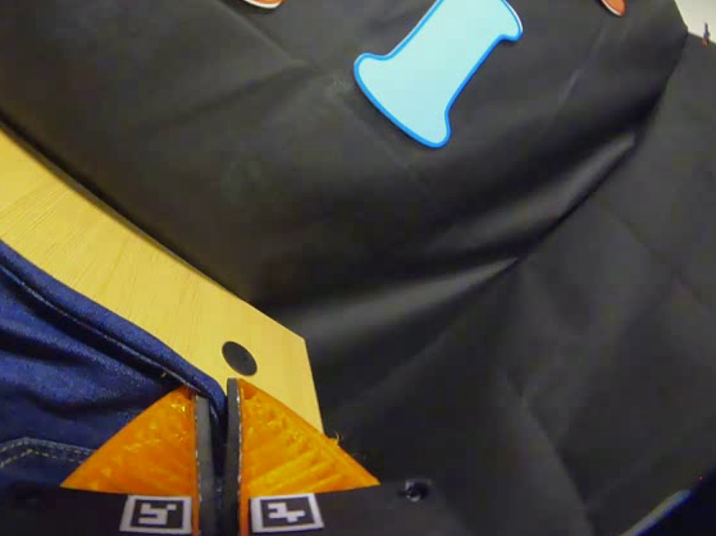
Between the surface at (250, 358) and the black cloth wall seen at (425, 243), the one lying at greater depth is the black cloth wall seen at (425, 243).
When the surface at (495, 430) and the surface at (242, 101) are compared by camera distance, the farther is the surface at (495, 430).
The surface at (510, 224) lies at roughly 68.7 centimeters from the camera.
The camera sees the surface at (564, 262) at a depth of 75.6 centimeters.
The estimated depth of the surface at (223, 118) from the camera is 40.2 centimeters.
